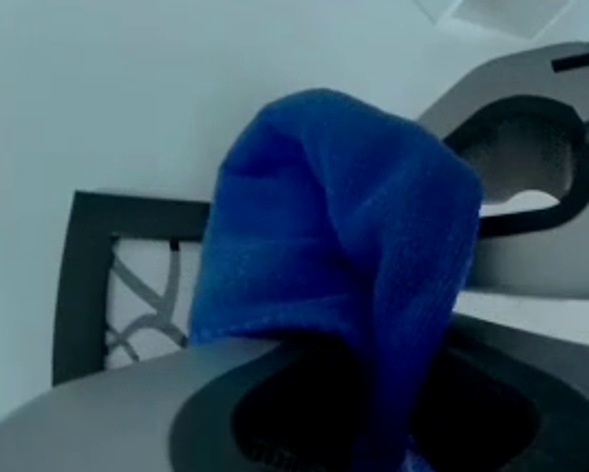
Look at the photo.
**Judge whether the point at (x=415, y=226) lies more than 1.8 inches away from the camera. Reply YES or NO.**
YES

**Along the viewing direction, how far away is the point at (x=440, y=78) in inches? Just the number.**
10.1

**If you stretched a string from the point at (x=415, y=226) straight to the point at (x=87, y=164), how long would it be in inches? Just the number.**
5.1

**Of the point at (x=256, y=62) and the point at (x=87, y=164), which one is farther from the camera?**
point at (x=256, y=62)

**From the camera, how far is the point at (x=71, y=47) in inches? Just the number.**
5.7

